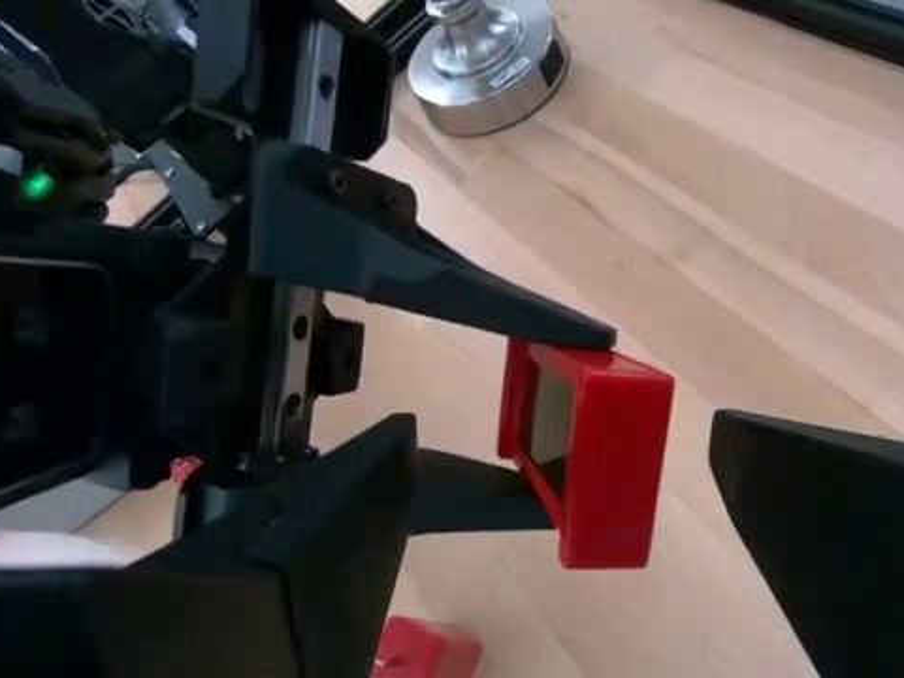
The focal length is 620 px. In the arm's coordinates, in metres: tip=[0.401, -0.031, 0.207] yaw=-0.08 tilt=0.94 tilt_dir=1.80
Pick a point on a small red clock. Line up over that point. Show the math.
Small red clock: pixel (588, 452)
Where the gripper would land: (572, 441)
Gap right in the picture ≈ 0.003 m
Gap up in the picture ≈ -0.003 m
Picture right, in the arm's axes = (cos(yaw), sin(yaw)) = (cos(-0.08), sin(-0.08)) = (0.997, -0.080)
Picture up, in the arm's axes = (-sin(yaw), cos(yaw)) = (0.080, 0.997)
Move = gap right * picture right + gap up * picture up = 0.003 * (0.997, -0.080) + (-0.003) * (0.080, 0.997) = (0.003, -0.003) m
New position = tip + move = (0.401, -0.031) + (0.003, -0.003) = (0.404, -0.034) m
Length of the move = sqrt(0.003^2 + (-0.003)^2) = 0.004 m
Lined up to begin with (within 0.02 m)? 0.004 < 0.02, so yes
